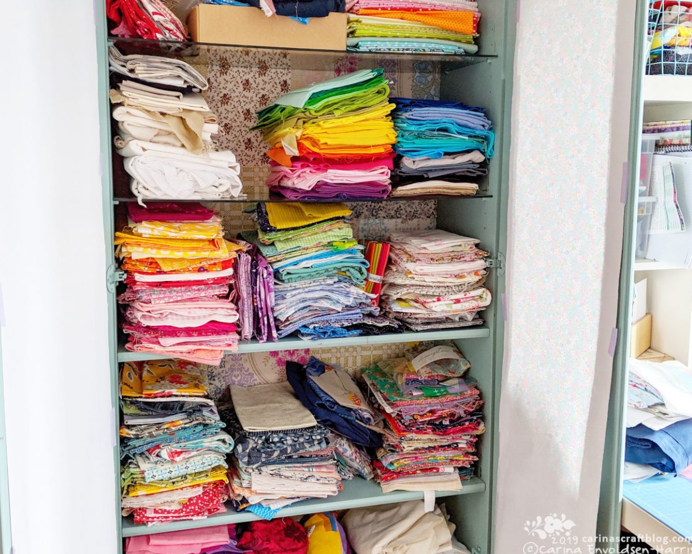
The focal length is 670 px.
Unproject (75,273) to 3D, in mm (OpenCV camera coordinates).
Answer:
(-601, -7, 1453)

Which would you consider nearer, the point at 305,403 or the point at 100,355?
the point at 100,355

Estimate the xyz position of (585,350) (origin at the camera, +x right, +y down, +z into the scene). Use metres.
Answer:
(0.57, 0.17, 1.62)

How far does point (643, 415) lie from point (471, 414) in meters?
0.47

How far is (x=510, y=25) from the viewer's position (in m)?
1.83

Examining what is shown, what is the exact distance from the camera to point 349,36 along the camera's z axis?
182 cm

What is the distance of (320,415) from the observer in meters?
2.00

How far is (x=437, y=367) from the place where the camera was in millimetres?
2106

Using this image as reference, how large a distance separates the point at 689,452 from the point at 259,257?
128 centimetres

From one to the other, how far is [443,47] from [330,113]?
39 centimetres

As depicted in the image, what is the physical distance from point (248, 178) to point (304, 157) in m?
0.30

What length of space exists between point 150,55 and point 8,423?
975mm

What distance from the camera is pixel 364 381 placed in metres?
2.20

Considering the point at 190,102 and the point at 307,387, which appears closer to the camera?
the point at 190,102

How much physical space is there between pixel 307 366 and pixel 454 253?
0.60 meters

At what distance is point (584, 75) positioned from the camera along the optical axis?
1575 mm

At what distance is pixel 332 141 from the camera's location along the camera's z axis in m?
1.77

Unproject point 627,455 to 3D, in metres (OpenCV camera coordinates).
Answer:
(0.79, 0.50, 1.95)

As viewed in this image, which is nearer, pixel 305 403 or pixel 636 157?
pixel 636 157

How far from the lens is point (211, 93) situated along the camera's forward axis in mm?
1965

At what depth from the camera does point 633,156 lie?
1549 mm
